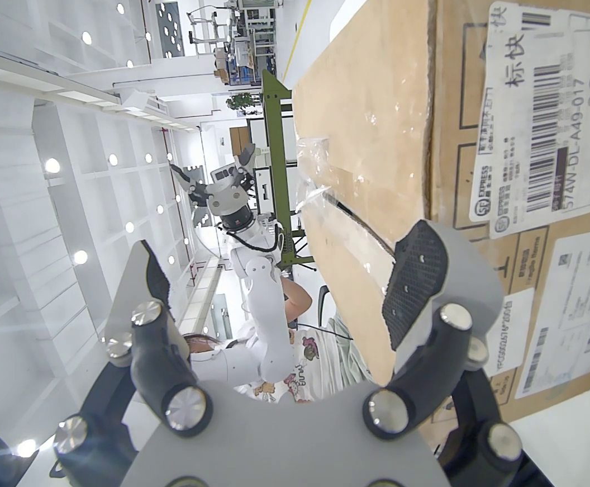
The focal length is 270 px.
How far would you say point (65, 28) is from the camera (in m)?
3.86

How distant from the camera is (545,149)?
0.303ft

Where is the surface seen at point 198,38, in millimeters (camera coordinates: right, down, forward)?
(-2156, -4485, 5434)

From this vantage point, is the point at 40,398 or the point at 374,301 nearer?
the point at 374,301

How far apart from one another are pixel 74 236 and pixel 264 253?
539.9 centimetres

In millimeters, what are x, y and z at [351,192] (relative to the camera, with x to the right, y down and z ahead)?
(37, -34, 178)

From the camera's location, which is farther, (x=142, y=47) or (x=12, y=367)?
(x=142, y=47)

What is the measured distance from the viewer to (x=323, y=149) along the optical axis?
22.0 centimetres

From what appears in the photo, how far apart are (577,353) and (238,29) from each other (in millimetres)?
6414

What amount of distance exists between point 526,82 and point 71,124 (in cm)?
607.9

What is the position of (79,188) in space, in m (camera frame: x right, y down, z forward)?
(-3.668, -0.930, 4.377)

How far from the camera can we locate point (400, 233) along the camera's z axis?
0.12m

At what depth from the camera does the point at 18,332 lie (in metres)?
3.58

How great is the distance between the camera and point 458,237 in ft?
0.28

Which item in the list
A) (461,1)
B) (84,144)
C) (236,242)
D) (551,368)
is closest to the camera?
(461,1)

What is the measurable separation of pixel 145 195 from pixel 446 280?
7.17 meters

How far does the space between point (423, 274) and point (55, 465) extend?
18.80 inches

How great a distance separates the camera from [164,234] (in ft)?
22.17

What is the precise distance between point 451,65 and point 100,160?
631.9cm

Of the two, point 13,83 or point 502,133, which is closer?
point 502,133

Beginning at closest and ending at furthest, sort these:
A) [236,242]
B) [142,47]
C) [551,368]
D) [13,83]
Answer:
[551,368] < [236,242] < [13,83] < [142,47]

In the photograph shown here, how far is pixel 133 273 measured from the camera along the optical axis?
0.10m

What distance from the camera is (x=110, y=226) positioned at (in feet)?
16.53
